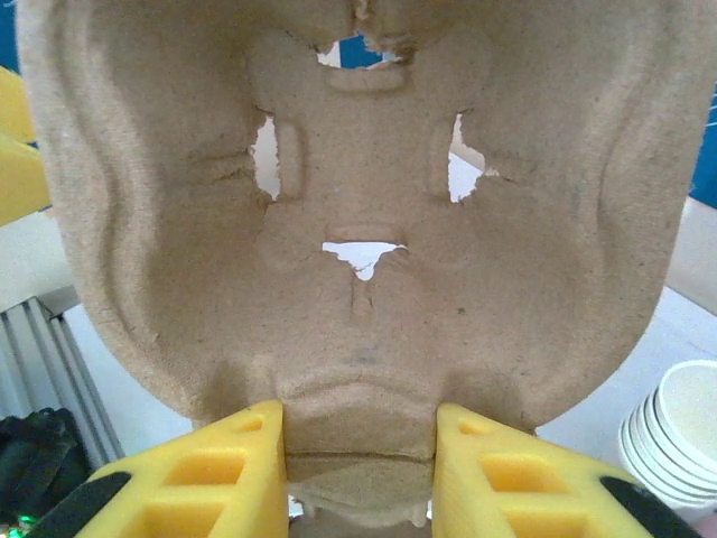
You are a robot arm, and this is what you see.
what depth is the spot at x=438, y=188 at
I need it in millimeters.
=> 120 millimeters
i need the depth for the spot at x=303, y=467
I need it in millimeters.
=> 89 millimeters
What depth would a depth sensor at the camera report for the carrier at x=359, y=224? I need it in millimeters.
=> 125 millimeters
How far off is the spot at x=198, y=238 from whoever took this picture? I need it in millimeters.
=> 93 millimeters
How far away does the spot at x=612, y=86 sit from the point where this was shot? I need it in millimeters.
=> 72 millimeters
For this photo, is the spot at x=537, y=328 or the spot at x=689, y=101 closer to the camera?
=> the spot at x=689, y=101
